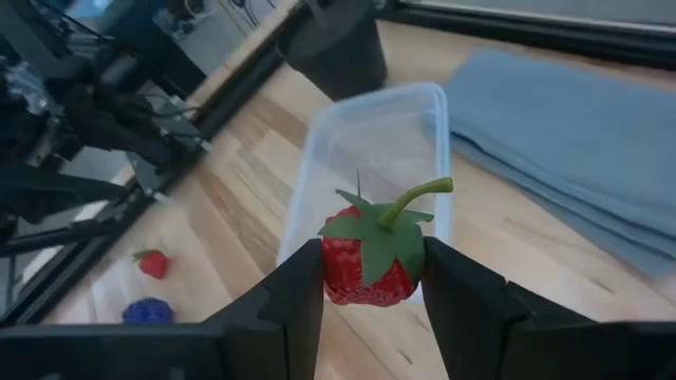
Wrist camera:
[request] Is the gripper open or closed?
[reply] Closed around an object
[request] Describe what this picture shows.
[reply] A black gripper holds a red strawberry with a green stem above a wooden table, with a clear plastic container, a folded blue-grey cloth, another strawberry and a dark blue object on the table and a robot arm at the left.
[request] how far is it the point at 252,250 to the point at 321,72
(in inches) Use a full sentence.
[reply] The Euclidean distance from the point at 252,250 to the point at 321,72 measures 8.4in.
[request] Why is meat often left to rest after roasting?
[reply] Resting helps the meat keep more of its juices when it is cut.
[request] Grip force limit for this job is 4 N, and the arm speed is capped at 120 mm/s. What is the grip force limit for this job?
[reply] 4 N
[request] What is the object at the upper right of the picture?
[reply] It is a folded blue-grey cloth.
[request] Estimate the true distance between the point at 656,31 and the point at 74,106. (in inches) Use a full sentence.
[reply] The distance of the point at 656,31 from the point at 74,106 is about 20.5in.
[request] What distance separates the strawberry at 369,259 from the camera in inches? Tell me briefly.
[reply] The depth of the strawberry at 369,259 is 3.6in.
[request] I'd like to know the distance between the point at 448,20 and the strawberry at 369,259. (in inches) Use a full sentence.
[reply] The distance separating the point at 448,20 and the strawberry at 369,259 is roughly 16.1in.
